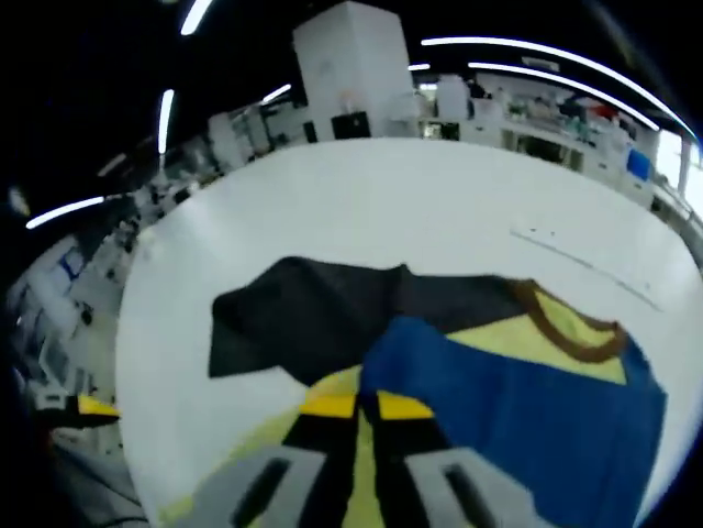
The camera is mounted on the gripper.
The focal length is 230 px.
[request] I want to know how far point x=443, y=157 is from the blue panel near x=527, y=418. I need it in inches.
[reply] 25.6in
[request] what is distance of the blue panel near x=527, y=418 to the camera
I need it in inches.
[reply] 4.2in
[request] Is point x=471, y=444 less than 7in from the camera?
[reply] Yes
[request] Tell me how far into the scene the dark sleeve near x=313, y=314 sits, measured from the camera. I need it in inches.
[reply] 8.5in
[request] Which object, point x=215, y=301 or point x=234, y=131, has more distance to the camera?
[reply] Point x=234, y=131
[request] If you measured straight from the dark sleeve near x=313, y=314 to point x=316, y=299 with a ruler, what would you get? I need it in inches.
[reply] 0.7in
